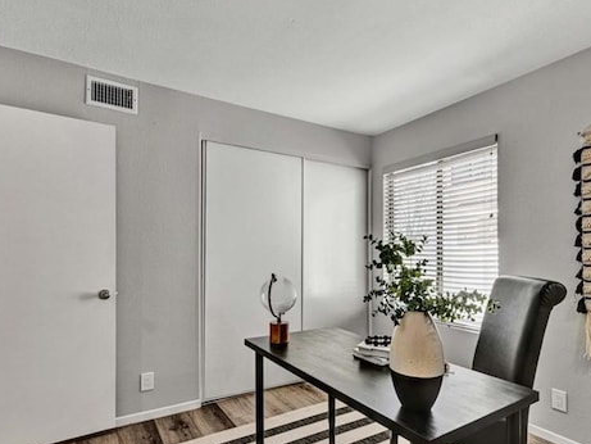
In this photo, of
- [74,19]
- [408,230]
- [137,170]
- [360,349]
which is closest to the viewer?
[360,349]

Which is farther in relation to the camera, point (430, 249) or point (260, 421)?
point (430, 249)

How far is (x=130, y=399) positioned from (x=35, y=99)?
2.00 meters

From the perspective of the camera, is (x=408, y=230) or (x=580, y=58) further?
(x=408, y=230)

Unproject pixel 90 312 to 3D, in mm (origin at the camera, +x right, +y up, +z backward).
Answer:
(-1267, -566, -2303)

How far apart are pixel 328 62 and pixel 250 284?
176 centimetres

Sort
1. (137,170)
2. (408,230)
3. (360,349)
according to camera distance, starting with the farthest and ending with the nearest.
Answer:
(408,230)
(137,170)
(360,349)

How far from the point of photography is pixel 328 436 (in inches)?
84.7

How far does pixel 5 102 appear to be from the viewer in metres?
2.29

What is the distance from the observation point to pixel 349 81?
8.55 feet

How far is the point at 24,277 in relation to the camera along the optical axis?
84.1 inches

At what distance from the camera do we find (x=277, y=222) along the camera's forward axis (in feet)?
10.5

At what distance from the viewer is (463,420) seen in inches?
38.1

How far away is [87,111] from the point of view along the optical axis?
8.19 ft

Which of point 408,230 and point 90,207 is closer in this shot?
point 90,207

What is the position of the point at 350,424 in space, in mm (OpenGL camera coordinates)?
(369, -1344, -2338)

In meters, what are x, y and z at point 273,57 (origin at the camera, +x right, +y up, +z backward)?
(-0.13, 1.00, -2.31)

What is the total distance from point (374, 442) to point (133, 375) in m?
1.65

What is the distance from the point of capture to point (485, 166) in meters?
2.62

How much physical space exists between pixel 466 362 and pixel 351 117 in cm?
223

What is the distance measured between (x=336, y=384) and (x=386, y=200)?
8.27 ft

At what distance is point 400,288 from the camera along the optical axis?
44.9 inches

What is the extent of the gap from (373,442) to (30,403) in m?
2.00
